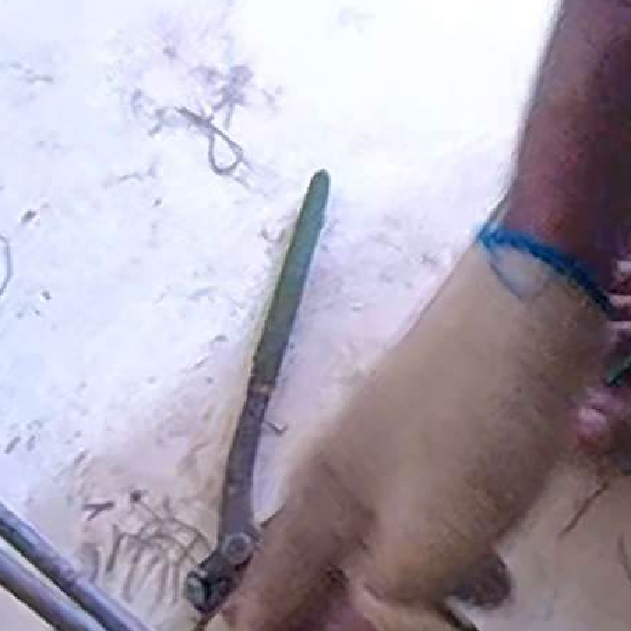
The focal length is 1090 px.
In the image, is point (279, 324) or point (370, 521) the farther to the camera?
point (279, 324)

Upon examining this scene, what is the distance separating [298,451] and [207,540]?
5.5cm

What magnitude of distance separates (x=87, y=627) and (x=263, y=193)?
26.5cm

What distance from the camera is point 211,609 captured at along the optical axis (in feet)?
1.556

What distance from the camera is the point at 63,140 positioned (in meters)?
0.592

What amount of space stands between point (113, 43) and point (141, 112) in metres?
0.054

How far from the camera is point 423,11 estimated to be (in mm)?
618

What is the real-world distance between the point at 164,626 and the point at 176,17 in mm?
339

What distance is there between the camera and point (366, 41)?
61.2cm

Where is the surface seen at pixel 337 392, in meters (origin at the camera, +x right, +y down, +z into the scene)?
(0.011, 0.036, 0.513)

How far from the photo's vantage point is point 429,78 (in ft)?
1.943

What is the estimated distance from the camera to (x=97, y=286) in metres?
0.552

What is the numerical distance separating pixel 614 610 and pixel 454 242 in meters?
0.190

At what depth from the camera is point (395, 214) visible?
0.556 m

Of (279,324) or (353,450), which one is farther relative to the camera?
(279,324)

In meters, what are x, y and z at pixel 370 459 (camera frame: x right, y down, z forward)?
(0.017, 0.042, 0.327)

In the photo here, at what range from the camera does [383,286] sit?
538 millimetres

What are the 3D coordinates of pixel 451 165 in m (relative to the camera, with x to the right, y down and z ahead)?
(0.072, -0.079, 0.564)

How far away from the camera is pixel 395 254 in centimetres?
54.6

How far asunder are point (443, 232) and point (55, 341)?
0.199 metres
